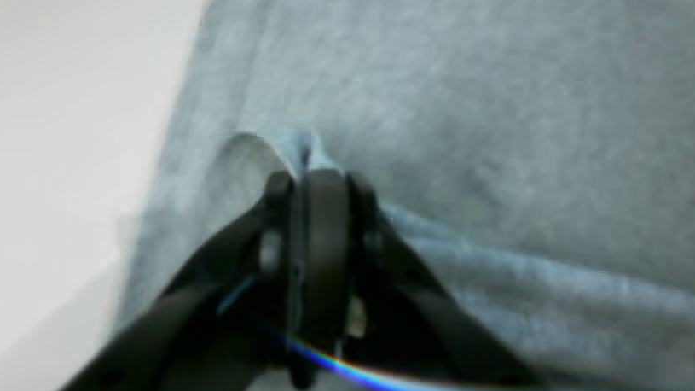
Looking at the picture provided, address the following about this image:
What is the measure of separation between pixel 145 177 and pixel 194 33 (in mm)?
65

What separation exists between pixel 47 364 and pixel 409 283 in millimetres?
143

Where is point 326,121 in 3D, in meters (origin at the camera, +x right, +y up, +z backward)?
(-0.009, 0.031, -0.199)

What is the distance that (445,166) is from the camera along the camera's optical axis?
214 millimetres

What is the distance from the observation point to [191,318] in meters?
0.07

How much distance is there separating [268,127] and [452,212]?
8.9cm

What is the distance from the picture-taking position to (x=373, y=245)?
0.09 metres

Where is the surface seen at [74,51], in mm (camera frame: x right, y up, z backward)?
(-107, 56, -180)

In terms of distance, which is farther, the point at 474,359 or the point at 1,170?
the point at 1,170

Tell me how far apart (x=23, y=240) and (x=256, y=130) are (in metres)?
0.09

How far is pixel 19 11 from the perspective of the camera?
0.575 ft

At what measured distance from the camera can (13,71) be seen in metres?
0.17

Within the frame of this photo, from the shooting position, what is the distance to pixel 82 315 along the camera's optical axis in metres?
0.16

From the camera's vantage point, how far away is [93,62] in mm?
181

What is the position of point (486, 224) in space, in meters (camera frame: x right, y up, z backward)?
(0.063, -0.014, -0.215)

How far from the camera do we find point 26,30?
0.17 m

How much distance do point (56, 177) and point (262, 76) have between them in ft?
0.29

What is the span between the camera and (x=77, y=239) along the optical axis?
16.6 centimetres

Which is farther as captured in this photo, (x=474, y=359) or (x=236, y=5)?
(x=236, y=5)
